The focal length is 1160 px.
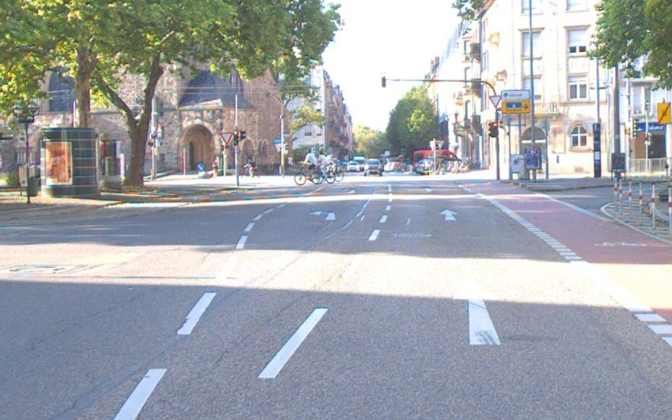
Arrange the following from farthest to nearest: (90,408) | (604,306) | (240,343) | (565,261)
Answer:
(565,261)
(604,306)
(240,343)
(90,408)

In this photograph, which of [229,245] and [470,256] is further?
[229,245]

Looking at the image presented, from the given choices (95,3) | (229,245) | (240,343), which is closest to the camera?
(240,343)

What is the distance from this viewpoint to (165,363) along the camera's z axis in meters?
8.63

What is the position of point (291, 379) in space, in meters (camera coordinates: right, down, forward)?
(-0.29, 1.09, 7.98)

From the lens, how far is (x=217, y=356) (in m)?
8.92

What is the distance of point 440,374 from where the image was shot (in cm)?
813

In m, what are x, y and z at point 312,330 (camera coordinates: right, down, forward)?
(-0.19, 0.98, 10.06)

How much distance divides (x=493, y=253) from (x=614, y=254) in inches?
72.2

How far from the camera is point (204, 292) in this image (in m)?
13.1

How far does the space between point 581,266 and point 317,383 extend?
8.64m

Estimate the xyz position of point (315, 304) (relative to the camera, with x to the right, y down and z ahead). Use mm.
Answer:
(-201, 901, 11834)

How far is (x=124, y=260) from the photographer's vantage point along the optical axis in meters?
17.3

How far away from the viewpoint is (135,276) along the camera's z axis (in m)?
15.2

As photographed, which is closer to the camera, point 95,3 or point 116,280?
point 116,280

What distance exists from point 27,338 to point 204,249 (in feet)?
28.4

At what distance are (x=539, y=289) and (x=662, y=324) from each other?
9.09 feet

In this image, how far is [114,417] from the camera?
6.93 meters

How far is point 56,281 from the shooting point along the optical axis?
14.9m

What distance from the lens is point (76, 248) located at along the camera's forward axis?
19492 millimetres

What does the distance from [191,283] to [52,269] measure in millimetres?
3070

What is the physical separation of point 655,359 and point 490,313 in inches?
109
